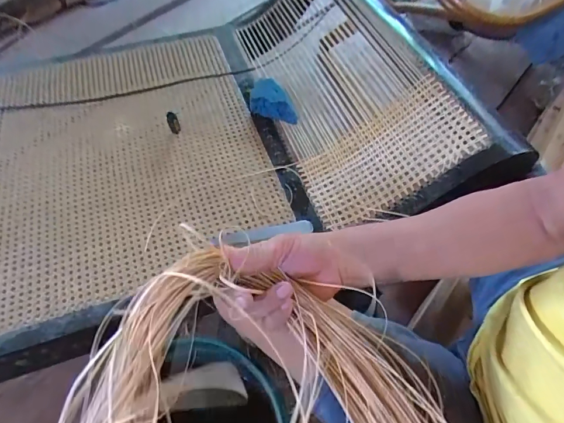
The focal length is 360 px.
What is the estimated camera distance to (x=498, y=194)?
382 mm

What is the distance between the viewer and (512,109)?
1312 millimetres

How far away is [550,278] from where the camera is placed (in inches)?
14.35

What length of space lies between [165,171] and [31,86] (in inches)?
17.37

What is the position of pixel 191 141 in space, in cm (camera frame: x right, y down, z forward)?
(-19.1, -14.8, 75.8)

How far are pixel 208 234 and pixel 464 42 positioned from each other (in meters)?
1.560

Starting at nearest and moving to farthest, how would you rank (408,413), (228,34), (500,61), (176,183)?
1. (408,413)
2. (176,183)
3. (228,34)
4. (500,61)

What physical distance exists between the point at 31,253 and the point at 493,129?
796 millimetres

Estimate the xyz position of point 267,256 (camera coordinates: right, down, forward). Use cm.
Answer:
(-1.4, 4.3, 34.1)

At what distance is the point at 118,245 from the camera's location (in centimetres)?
62.1

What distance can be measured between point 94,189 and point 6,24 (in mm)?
1226

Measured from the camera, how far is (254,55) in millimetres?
1019

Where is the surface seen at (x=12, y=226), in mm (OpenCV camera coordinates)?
(-482, 27, 639)

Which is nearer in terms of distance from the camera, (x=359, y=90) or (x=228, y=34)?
(x=228, y=34)

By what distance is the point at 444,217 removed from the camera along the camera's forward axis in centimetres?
39.0

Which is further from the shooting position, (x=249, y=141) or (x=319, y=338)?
(x=249, y=141)

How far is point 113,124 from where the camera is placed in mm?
784

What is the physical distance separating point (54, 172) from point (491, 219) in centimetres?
75.3

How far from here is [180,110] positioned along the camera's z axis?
796 mm

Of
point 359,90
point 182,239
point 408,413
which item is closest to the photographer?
point 408,413

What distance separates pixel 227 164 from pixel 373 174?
28.6cm

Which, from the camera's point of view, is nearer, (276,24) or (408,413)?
(408,413)

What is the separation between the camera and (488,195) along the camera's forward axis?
1.278 feet
